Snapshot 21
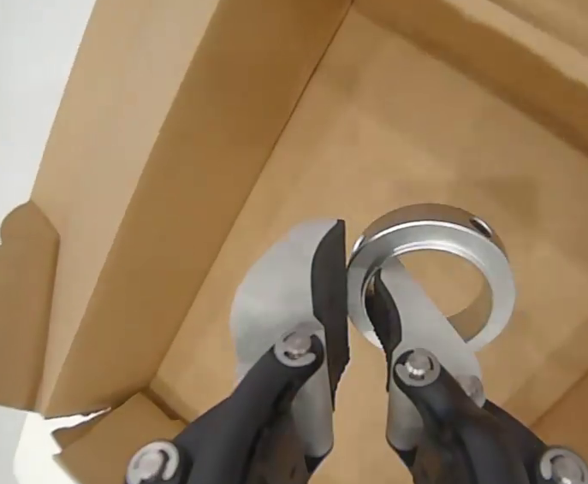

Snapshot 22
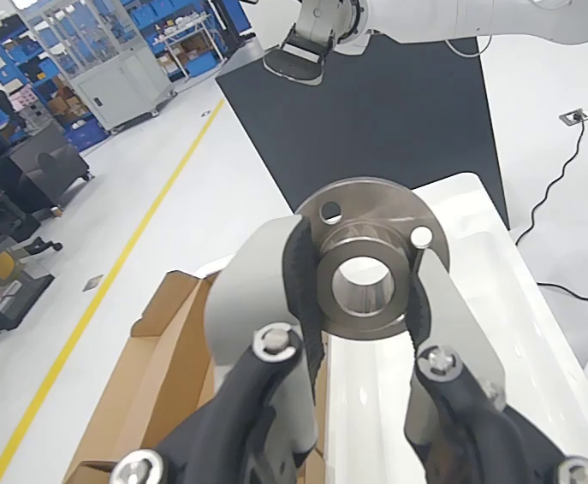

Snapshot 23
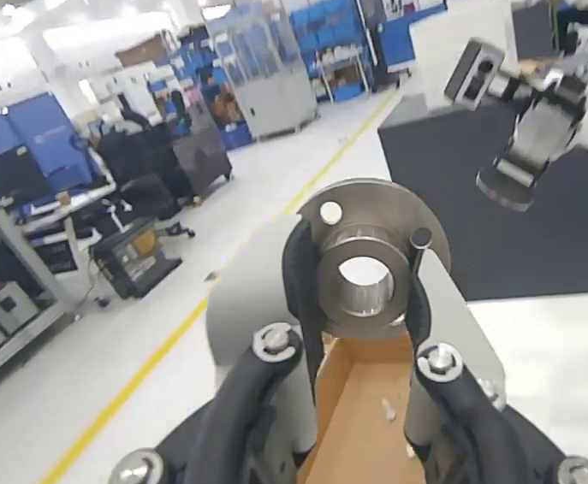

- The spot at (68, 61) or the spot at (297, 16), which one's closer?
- the spot at (297, 16)
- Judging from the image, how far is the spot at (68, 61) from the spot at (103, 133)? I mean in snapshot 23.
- about 3700 millimeters
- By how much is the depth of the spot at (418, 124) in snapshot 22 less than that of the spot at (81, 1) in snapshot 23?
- 5578 millimeters
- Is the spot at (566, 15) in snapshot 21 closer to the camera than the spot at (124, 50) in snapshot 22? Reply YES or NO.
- YES
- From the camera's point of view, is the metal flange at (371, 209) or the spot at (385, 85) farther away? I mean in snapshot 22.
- the spot at (385, 85)
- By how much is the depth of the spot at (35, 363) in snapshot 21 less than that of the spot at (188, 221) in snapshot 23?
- 3981 millimeters
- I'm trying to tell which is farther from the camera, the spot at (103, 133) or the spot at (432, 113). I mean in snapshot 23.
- the spot at (103, 133)
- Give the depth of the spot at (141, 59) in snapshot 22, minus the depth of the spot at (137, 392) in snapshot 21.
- 5127 millimeters
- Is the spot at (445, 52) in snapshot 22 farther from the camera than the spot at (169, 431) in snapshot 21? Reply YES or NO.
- YES
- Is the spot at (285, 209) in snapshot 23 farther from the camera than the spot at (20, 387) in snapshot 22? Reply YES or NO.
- YES
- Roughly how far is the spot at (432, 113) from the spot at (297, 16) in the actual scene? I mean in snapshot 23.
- about 5192 millimeters
